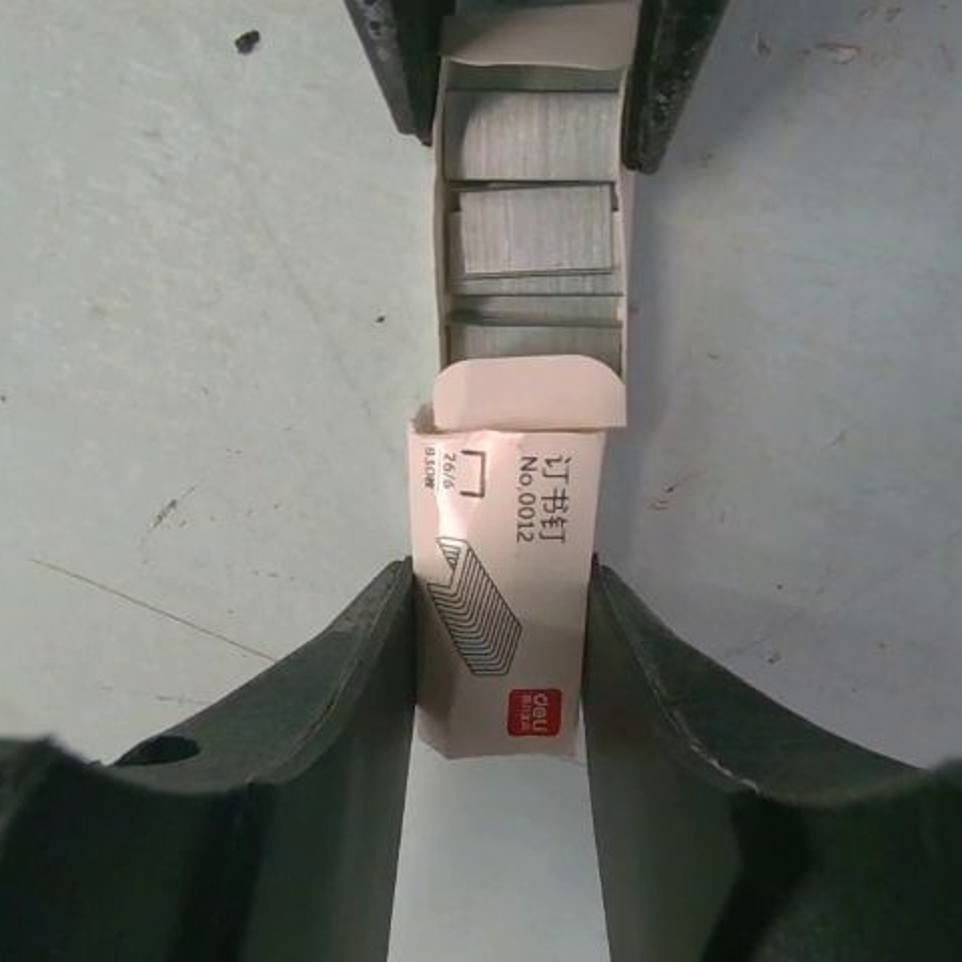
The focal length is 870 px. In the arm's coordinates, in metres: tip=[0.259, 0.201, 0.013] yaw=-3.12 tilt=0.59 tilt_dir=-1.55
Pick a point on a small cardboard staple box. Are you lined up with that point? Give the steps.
Small cardboard staple box: pixel (508, 439)
Going straight down, the gripper lands at: (496, 579)
Offset right in the image ~ 0.002 m
Offset up in the image ~ 0.029 m
Image right, in the arm's axes = (cos(yaw), sin(yaw)) = (cos(-3.12), sin(-3.12)) = (-1.000, -0.022)
Image up, in the arm's axes = (-sin(yaw), cos(yaw)) = (0.022, -1.000)
Move = offset right * image right + offset up * image up = 0.002 * (-1.000, -0.022) + 0.029 * (0.022, -1.000) = (-0.001, -0.029) m
Target = tip + move = (0.259, 0.201) + (-0.001, -0.029) = (0.258, 0.172) m
Length of the move = sqrt((-0.001)**2 + (-0.029)**2) = 0.029 m
Lined up (within 0.02 m)? 0.029 >= 0.02, so no
